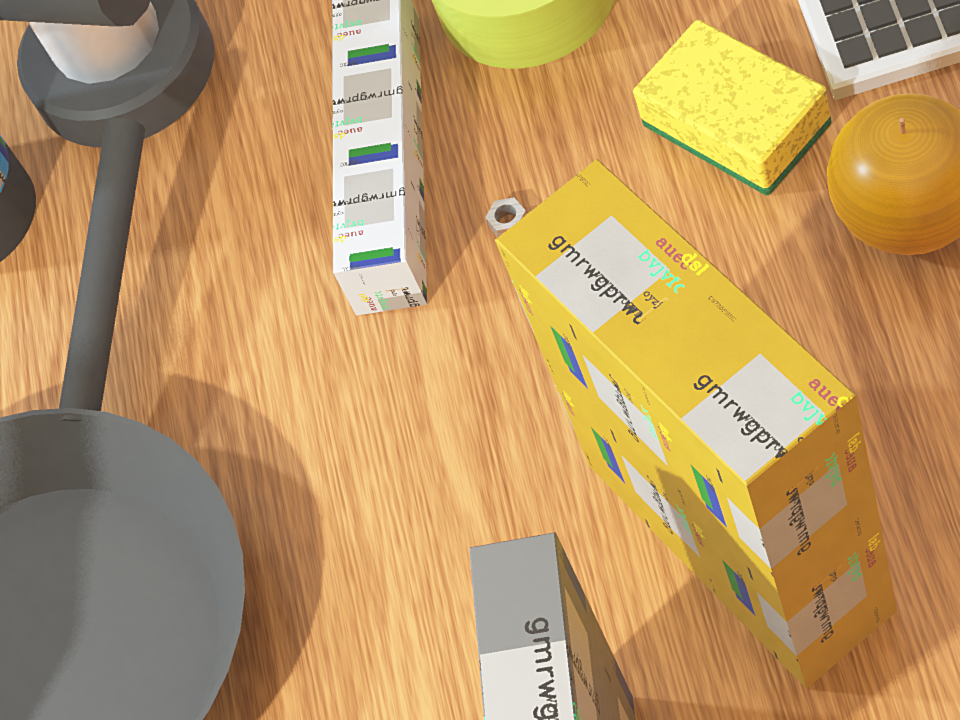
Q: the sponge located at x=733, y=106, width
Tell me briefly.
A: Maybe 0.06m.
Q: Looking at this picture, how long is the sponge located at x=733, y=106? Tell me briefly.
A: Around 0.09m, longest side.
